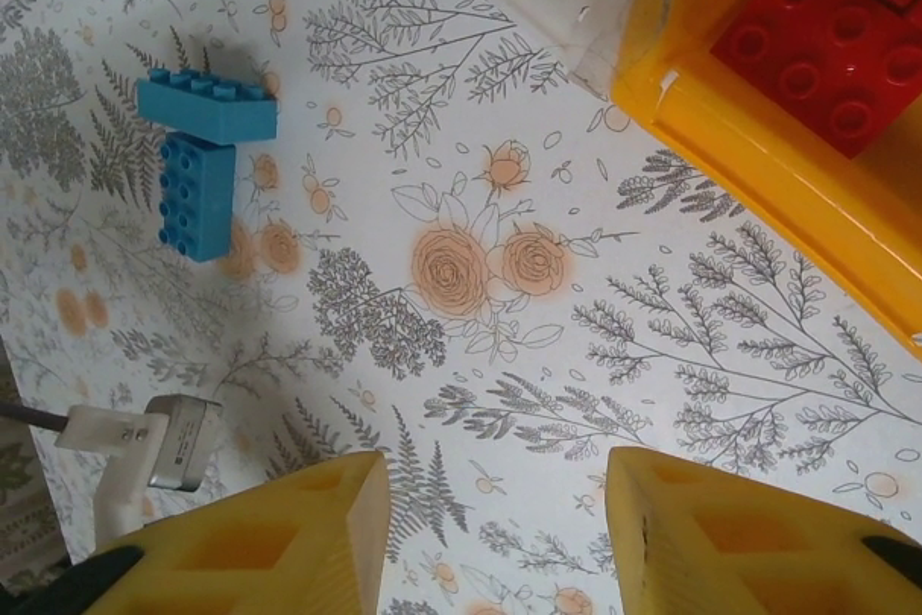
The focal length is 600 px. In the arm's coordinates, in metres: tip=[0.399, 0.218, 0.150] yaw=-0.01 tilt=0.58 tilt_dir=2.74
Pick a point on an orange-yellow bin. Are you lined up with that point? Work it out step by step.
Orange-yellow bin: pixel (790, 190)
Going straight down, the gripper lands at: (693, 274)
Error right in the image ≈ 0.031 m
Error up in the image ≈ 0.035 m
Image right, in the arm's axes = (cos(yaw), sin(yaw)) = (cos(-0.01), sin(-0.01)) = (1.000, -0.010)
Image up, in the arm's axes = (-sin(yaw), cos(yaw)) = (0.010, 1.000)
Move = error right * image right + error up * image up = 0.031 * (1.000, -0.010) + 0.035 * (0.010, 1.000) = (0.031, 0.035) m
Goal = tip + move = (0.399, 0.218) + (0.031, 0.035) = (0.430, 0.253) m
Length of the move = sqrt(0.031^2 + 0.035^2) = 0.047 m
Lined up (within 0.02 m)? 0.047 >= 0.02, so no
